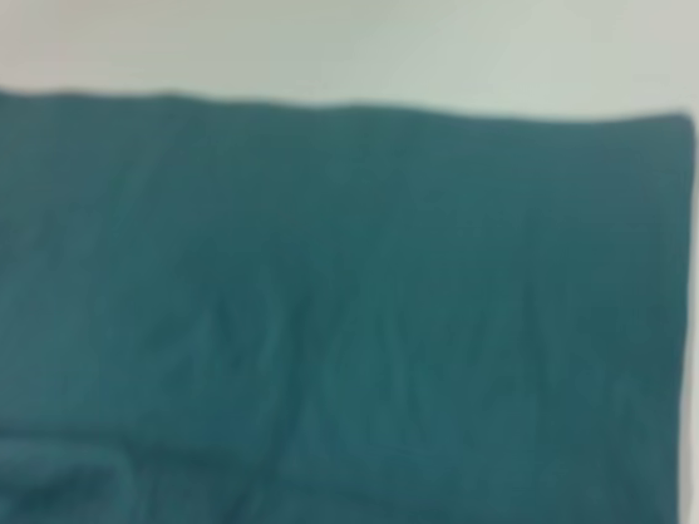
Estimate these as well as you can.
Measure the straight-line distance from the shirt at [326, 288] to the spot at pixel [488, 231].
Around 9.3 cm, point to point.
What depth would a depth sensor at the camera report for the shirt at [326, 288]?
I'd say 39.9 cm.
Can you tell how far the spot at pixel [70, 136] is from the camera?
54.1 cm or so.
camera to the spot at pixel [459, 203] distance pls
The depth is 43.0 cm.
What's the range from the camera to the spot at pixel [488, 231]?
41.0 cm, roughly.
